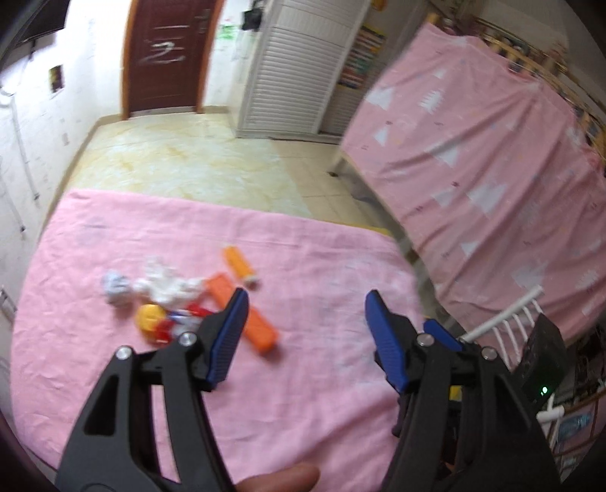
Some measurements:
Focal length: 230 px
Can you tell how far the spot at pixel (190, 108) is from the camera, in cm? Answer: 192.9
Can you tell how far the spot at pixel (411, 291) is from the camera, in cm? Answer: 32.5
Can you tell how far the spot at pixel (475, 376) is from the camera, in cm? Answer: 5.4
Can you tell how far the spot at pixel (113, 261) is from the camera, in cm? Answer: 20.8
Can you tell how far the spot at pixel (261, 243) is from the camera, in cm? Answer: 29.9
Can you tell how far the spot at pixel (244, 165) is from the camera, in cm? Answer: 163.2
